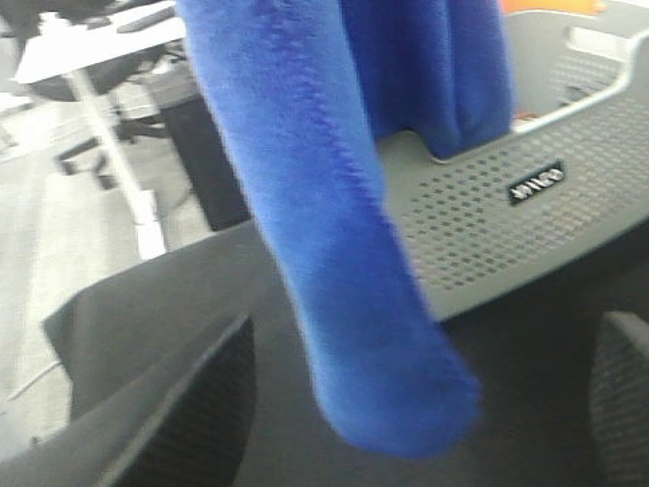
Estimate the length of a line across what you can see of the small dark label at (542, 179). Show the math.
True size ≈ 4.8 cm
Edges: (508, 197), (563, 169)
Size in pixels = √((563 - 508)² + (197 - 169)²) = 62 px
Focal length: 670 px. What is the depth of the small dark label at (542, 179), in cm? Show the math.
Distance = focal length · true size / size in pixels = 670 · 4.8 / 62 = 51.9 cm
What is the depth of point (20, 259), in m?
2.090
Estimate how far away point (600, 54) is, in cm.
68.1
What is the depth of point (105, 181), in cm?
237.8
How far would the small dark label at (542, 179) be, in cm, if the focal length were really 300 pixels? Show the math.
Distance = focal length · true size / size in pixels = 300 · 4.8 / 62 = 23.2 cm
